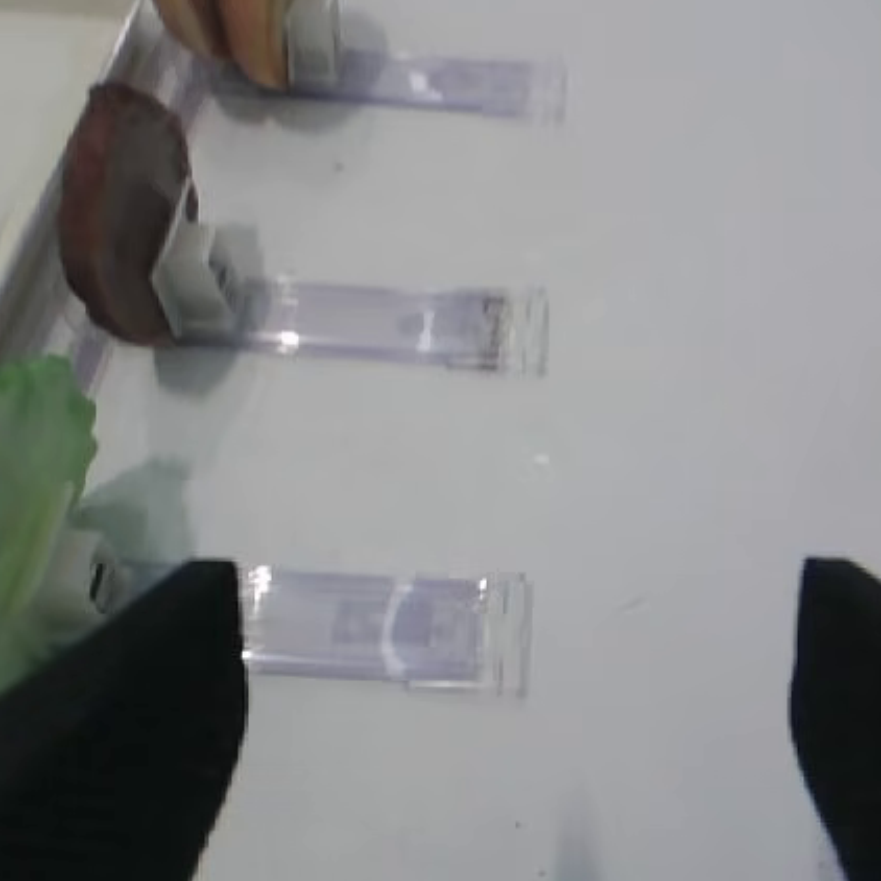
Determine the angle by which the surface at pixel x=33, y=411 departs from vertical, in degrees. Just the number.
1

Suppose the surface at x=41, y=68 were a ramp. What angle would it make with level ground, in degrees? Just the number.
1

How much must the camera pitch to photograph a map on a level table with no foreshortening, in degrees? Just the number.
33

